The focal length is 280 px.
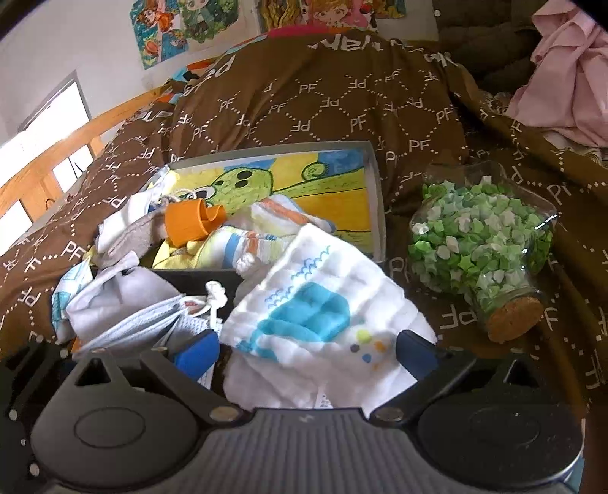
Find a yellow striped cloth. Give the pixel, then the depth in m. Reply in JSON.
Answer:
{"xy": [228, 247], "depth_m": 0.256}

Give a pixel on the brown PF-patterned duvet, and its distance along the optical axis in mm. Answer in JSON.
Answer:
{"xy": [304, 106], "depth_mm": 464}

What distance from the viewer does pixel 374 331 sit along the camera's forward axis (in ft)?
0.498

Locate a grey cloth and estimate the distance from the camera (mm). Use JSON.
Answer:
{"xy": [125, 235], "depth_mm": 261}

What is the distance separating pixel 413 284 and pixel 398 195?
11.8cm

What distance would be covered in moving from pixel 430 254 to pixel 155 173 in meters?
0.446

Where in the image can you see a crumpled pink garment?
(562, 76)

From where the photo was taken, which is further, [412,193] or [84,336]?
[412,193]

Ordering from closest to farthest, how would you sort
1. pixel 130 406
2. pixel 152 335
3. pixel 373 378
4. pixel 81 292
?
pixel 130 406 < pixel 373 378 < pixel 152 335 < pixel 81 292

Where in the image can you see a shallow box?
[375, 190]

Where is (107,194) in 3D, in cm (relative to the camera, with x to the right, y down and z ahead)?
(-32.5, -11.3, 36.4)

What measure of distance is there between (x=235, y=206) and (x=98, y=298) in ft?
0.707

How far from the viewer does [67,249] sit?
0.288 m

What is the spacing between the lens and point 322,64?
1.574 feet

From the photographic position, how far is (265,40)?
20.81 inches

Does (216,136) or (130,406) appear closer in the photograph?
(130,406)

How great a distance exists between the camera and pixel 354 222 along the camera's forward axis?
30.8 cm

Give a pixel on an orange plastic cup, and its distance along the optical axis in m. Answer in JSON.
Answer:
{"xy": [190, 224], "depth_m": 0.255}

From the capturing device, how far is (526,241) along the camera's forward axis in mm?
162

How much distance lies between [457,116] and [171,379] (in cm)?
47.4

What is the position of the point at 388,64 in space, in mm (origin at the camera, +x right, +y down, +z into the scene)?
(159, -390, 433)

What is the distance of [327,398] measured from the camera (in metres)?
0.135

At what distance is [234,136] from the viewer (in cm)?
46.2
